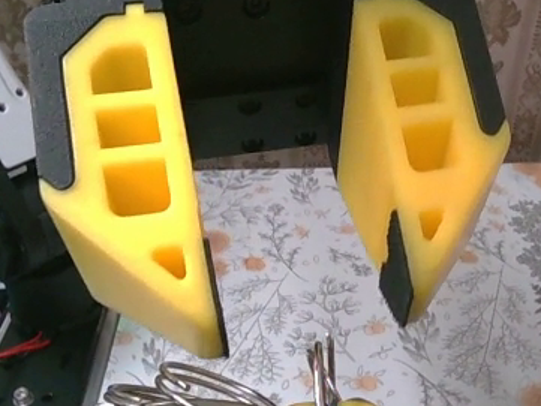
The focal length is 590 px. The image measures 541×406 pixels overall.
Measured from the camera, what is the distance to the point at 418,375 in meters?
0.430

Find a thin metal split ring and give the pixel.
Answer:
(321, 369)

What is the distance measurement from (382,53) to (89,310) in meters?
0.406

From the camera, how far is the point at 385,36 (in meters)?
0.121

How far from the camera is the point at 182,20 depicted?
0.142 meters

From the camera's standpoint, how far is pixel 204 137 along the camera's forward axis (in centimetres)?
16.5

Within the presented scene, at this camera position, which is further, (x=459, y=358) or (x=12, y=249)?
(x=459, y=358)

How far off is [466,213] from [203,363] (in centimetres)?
37.3

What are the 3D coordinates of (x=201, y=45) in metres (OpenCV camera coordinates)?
(-0.017, -0.039, 0.148)

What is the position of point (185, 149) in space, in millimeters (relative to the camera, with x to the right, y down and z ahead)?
(-15, -10, 107)

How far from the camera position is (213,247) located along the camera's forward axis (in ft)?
1.870

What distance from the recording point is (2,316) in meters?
0.505

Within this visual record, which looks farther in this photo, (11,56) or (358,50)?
(11,56)

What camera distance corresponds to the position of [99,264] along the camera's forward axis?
10.5 cm

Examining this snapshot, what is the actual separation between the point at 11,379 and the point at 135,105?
0.388m

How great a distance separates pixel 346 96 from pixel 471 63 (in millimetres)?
32

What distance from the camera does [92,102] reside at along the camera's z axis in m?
0.109

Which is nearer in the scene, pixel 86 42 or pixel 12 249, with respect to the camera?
pixel 86 42
